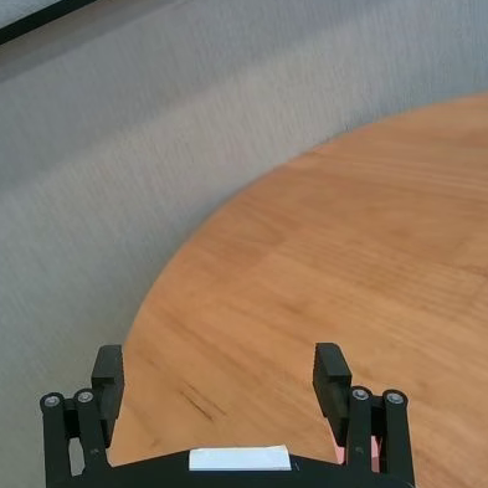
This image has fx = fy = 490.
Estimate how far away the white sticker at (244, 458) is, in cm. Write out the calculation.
Real size ≈ 2.2 cm
Opposite edges: (189, 460), (289, 457)
Size in the image = √((289 − 189)² + (460 − 457)²) = 100 px
Distance = focal length × real size ÷ size in the image = 490 × 2.2 ÷ 100 = 10.8 cm
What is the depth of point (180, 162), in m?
0.52
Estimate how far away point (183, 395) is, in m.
0.34
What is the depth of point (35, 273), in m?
0.51
